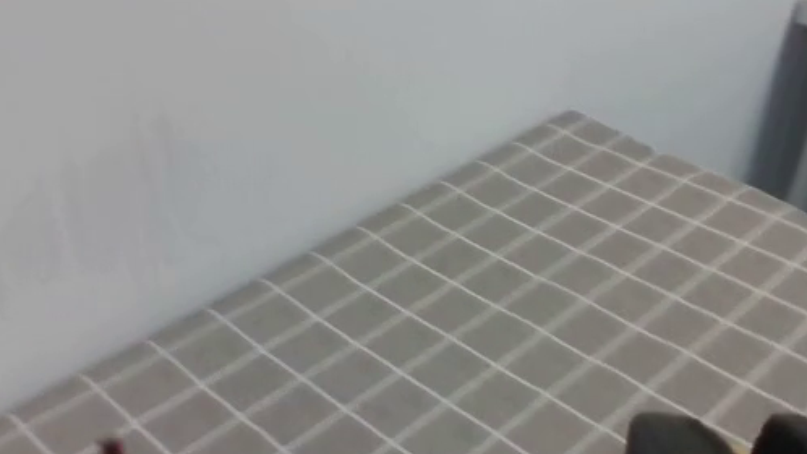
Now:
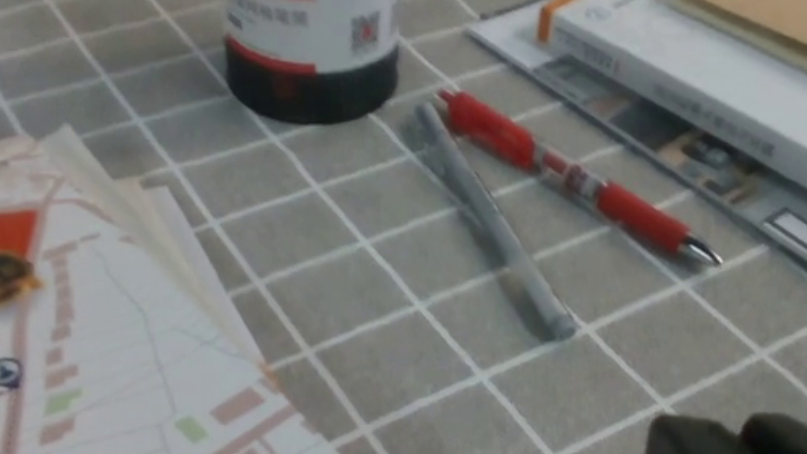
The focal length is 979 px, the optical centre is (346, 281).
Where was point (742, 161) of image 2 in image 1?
out of view
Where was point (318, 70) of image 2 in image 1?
out of view
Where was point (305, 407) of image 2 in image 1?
out of view
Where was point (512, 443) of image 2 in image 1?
out of view
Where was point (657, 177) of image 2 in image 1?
out of view
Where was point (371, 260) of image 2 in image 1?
out of view
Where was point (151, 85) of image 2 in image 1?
out of view
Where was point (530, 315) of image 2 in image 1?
out of view
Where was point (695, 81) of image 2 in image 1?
out of view
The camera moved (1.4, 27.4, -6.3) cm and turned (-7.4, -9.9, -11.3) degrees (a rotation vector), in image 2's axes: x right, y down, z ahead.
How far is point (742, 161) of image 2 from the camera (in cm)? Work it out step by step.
Match in image 1: out of view, so can't triangulate
Depth by eye ~ 43.0 cm
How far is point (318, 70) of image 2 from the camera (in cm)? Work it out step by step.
Match in image 1: out of view, so can't triangulate
Depth by eye ~ 42.8 cm
